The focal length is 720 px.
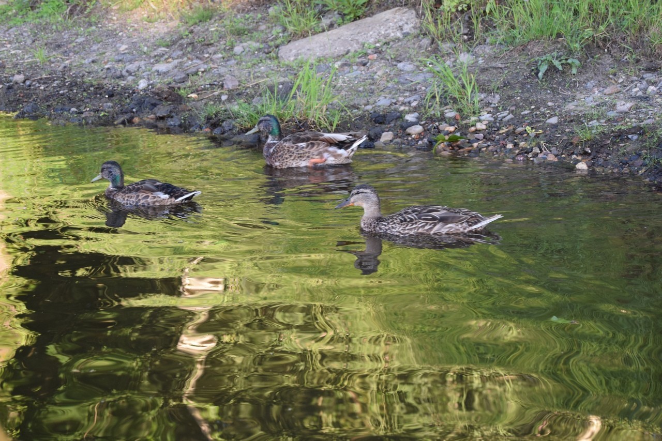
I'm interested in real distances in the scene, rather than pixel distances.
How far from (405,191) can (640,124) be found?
360 cm

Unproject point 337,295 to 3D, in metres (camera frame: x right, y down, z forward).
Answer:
(0.05, 0.57, 5.42)

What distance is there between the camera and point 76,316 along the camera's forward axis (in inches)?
202

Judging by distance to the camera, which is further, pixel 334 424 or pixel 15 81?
pixel 15 81

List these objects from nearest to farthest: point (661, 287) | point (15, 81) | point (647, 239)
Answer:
1. point (661, 287)
2. point (647, 239)
3. point (15, 81)

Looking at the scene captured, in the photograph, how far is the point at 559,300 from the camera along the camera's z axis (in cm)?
515

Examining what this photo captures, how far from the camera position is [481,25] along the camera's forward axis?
1309cm

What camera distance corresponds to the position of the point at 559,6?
11992 mm

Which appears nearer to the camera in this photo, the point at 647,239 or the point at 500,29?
the point at 647,239

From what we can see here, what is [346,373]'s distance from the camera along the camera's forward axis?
14.1ft

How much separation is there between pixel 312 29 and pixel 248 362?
37.0 feet

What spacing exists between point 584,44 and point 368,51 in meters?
3.95

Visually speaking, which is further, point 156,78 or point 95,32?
point 95,32

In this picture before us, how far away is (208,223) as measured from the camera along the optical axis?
24.3ft

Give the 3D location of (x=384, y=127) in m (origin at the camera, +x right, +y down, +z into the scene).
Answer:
(0.84, -1.47, 11.42)

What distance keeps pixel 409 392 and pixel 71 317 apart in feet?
8.37

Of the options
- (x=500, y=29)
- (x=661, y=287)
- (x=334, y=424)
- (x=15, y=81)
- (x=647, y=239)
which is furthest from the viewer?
(x=15, y=81)

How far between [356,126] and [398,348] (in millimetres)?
7504

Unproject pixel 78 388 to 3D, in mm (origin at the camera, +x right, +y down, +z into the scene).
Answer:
(-1481, 985, 4203)

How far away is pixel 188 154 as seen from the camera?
10852 millimetres

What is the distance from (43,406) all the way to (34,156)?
25.0ft

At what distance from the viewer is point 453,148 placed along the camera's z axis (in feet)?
34.2

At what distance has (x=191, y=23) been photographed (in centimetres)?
1648
